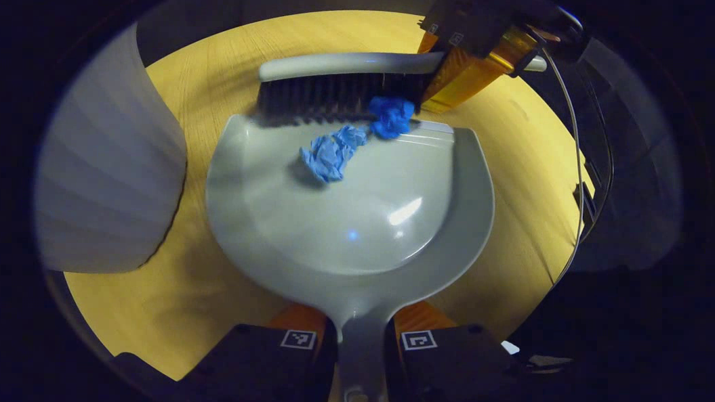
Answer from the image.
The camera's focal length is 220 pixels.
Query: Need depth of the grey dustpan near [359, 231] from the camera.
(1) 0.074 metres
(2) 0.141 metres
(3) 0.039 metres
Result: (2) 0.141 metres
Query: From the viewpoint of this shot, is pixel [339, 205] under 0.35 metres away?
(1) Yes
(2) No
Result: (1) Yes
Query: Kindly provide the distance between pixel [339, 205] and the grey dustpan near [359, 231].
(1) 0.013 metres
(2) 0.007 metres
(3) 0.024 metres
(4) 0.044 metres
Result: (3) 0.024 metres
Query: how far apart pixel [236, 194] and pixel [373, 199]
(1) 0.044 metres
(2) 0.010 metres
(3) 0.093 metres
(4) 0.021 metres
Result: (3) 0.093 metres
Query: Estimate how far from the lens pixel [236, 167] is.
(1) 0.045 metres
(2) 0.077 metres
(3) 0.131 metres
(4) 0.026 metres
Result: (3) 0.131 metres
